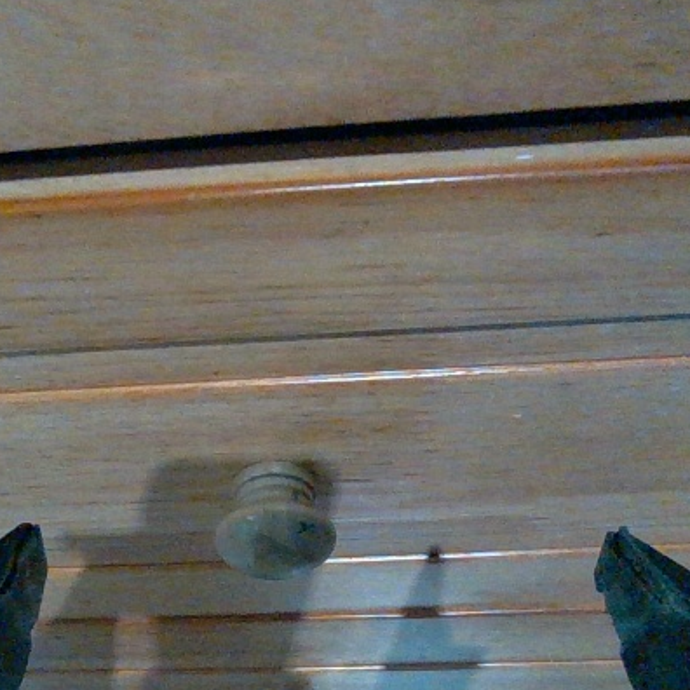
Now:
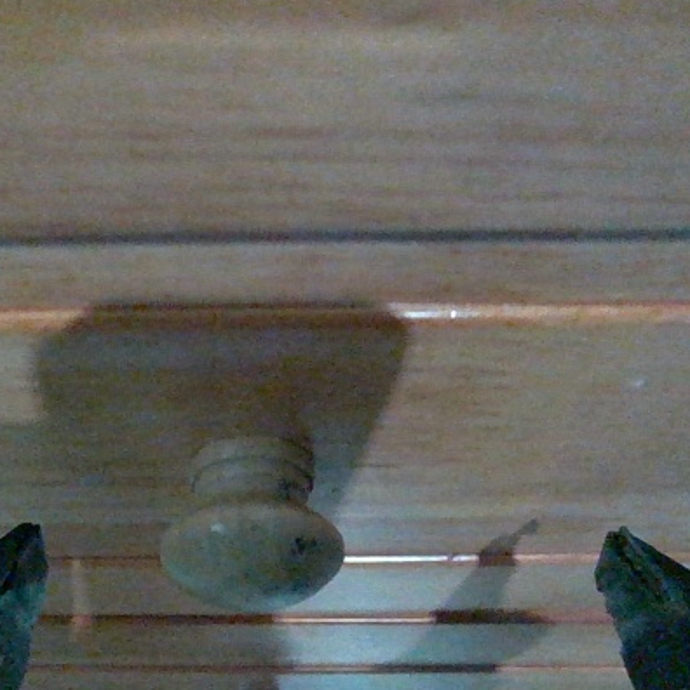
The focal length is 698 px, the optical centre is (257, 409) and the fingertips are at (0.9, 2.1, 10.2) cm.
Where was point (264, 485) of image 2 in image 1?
[281, 492]
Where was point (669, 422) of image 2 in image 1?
[550, 441]
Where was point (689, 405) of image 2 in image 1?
[557, 429]
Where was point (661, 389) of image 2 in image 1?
[535, 419]
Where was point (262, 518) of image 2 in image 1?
[278, 510]
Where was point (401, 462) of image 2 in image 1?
[375, 477]
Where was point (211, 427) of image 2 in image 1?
[246, 457]
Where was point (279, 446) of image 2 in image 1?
[291, 467]
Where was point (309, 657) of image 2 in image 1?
[339, 652]
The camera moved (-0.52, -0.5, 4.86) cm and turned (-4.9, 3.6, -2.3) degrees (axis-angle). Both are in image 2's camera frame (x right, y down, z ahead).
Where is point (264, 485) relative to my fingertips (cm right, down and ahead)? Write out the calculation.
Match in image 1: (281, 492)
Lens distortion: small
Corrected for the turn = (281, 492) rotated by (4.9, -3.6, 2.3) degrees = (235, 432)
Parallax in y = 432 − 485 = -53 px
Pixels from centre = 432 − 409 = 23 px
Depth = (focal length × move down − pixels from centre × move ahead) ÷ parallax = (698 × (-0.5) − 23 × 4.86) ÷ (-53) = (-349 − 111.78) ÷ (-53) = -460.78 ÷ (-53) = 8.7 cm
Right of the camera = (x − centre x) × depth ÷ focal length = (264 − 257) × 8.7 ÷ 698 = 0.1 cm
Down from the camera = (y − centre y) × depth ÷ focal length = (485 − 409) × 8.7 ÷ 698 = 0.9 cm
Offset = (right, down, depth) − fingertips = (0.1, 0.9, 8.7) − (0.9, 2.1, 10.2) = (-0.8, -1.2, -1.5) cm
Between the fingers? maybe
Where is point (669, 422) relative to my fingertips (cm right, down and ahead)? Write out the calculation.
Match in image 1: (550, 441)
Lens distortion: small
Corrected for the turn = (550, 441) rotated by (4.9, -3.6, 2.3) degrees = (499, 392)
Parallax in x = 499 − 669 = -170 px
Pixels from centre = 499 − 257 = 242 px
Depth = (focal length × move right − pixels from centre × move ahead) ÷ parallax = (698 × (-0.52) − 242 × 4.86) ÷ (-170) = (-362.96 − 1176.12) ÷ (-170) = -1539.08 ÷ (-170) = 9.1 cm
Right of the camera = (x − centre x) × depth ÷ focal length = (669 − 257) × 9.1 ÷ 698 = 5.4 cm
Down from the camera = (y − centre y) × depth ÷ focal length = (422 − 409) × 9.1 ÷ 698 = 0.2 cm
Offset = (right, down, depth) − fingertips = (5.4, 0.2, 9.1) − (0.9, 2.1, 10.2) = (4.5, -1.9, -1.1) cm
Between the fingers? no
